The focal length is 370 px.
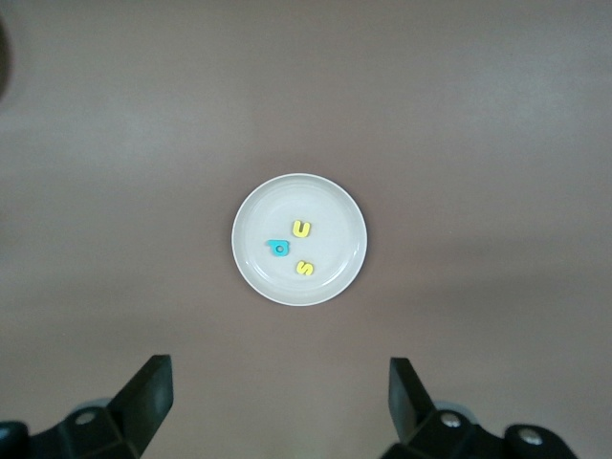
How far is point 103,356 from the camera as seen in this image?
60.4 centimetres

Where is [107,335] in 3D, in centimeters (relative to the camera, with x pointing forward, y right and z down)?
(59.8, -32.7, 17.0)

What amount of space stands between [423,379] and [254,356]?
276mm

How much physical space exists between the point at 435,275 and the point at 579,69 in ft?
1.17

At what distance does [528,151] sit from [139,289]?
630 mm

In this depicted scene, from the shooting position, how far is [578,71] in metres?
0.52

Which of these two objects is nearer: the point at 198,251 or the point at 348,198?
the point at 348,198

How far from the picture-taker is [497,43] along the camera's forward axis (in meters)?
0.52

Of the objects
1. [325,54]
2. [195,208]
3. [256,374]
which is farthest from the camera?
[256,374]

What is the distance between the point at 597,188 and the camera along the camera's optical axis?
0.55m

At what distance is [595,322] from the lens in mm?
578

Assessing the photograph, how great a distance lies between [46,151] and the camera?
55.4cm

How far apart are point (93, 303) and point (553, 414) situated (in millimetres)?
770

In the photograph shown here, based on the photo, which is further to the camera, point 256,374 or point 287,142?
point 256,374

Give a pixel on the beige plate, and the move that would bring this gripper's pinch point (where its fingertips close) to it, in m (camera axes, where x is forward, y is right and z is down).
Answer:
(335, 211), offset (0.390, 0.051, -0.088)

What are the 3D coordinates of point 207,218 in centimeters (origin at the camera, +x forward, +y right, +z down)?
(56.5, -15.3, -1.9)

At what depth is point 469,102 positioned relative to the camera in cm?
53.2

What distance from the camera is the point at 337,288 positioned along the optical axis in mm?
561
